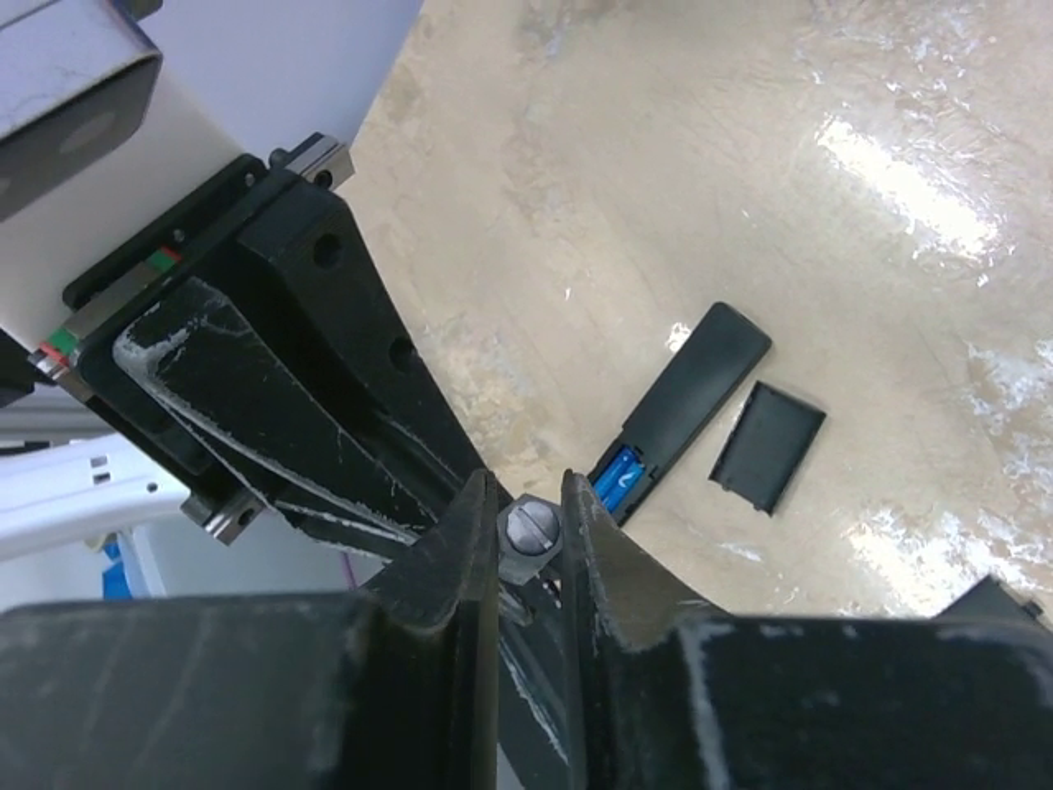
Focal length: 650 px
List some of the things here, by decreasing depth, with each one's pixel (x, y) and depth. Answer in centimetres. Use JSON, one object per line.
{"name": "black plastic part", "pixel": [724, 346], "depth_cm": 34.7}
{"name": "black plastic part", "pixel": [774, 432], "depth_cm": 33.7}

